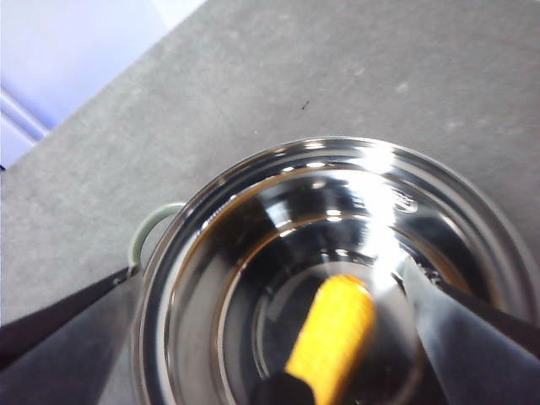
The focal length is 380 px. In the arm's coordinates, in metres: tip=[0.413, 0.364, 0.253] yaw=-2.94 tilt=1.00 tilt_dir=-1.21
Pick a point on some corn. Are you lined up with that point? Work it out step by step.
Corn: pixel (333, 337)
Going straight down, the gripper lands at: (324, 363)
Gap right in the image ≈ 0.007 m
Gap up in the image ≈ 0.015 m
Image right, in the arm's axes = (cos(yaw), sin(yaw)) = (cos(-2.94), sin(-2.94)) = (-0.980, -0.200)
Image up, in the arm's axes = (-sin(yaw), cos(yaw)) = (0.200, -0.980)
Move = gap right × image right + gap up × image up = 0.007 × (-0.980, -0.200) + 0.015 × (0.200, -0.980) = (-0.004, -0.016) m
Goal = tip + move = (0.413, 0.364) + (-0.004, -0.016) = (0.409, 0.348) m
Distance to move = √((-0.004)² + (-0.016)²) = 0.016 m
Lined up (within 0.02 m)? 0.016 < 0.02, so yes
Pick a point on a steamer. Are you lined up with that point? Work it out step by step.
Steamer: pixel (219, 252)
Going straight down, the gripper lands at: (324, 363)
Gap right in the image ≈ -0.076 m
Gap up in the image ≈ 0.083 m
Image right, in the arm's axes = (cos(yaw), sin(yaw)) = (cos(-2.94), sin(-2.94)) = (-0.980, -0.200)
Image up, in the arm's axes = (-sin(yaw), cos(yaw)) = (0.200, -0.980)
Move = gap right × image right + gap up × image up = -0.076 × (-0.980, -0.200) + 0.083 × (0.200, -0.980) = (0.091, -0.066) m
Goal = tip + move = (0.413, 0.364) + (0.091, -0.066) = (0.504, 0.298) m
Distance to move = √(0.091² + (-0.066)²) = 0.112 m
Lined up (within 0.02 m)? 0.112 ≥ 0.02, so no
